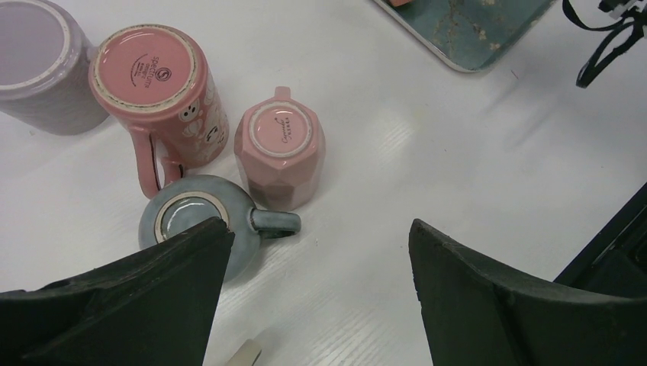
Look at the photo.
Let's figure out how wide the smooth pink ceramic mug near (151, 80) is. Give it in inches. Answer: It's about 3.0 inches across.
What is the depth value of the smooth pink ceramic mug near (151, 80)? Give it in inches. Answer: It's 9.8 inches away.
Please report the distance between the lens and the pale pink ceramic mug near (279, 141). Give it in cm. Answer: Its depth is about 25.2 centimetres.
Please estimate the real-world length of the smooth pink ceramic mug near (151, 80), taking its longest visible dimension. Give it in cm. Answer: I'd put the smooth pink ceramic mug near (151, 80) at 13.4 centimetres.
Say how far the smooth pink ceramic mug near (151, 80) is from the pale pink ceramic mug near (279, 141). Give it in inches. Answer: Around 4.2 inches.
